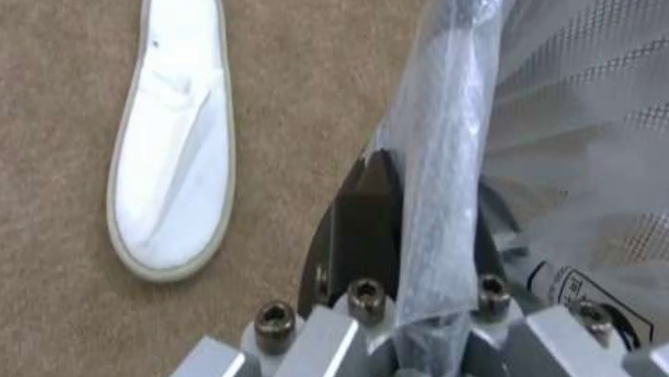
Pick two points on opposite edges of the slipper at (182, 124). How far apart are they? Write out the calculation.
Real size ≈ 10.2 cm
Edges: (122, 117), (233, 131)
Size in the image = √((233 − 122)² + (131 − 117)²) = 112 px
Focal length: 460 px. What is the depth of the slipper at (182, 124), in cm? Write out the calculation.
Distance = focal length × real size / size in the image = 460 × 10.2 / 112 = 41.9 cm
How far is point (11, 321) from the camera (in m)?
0.359
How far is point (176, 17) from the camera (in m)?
0.475
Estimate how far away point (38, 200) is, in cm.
39.2
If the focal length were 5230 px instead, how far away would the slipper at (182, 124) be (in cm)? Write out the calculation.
Distance = focal length × real size / size in the image = 5230 × 10.2 / 112 = 476.3 cm
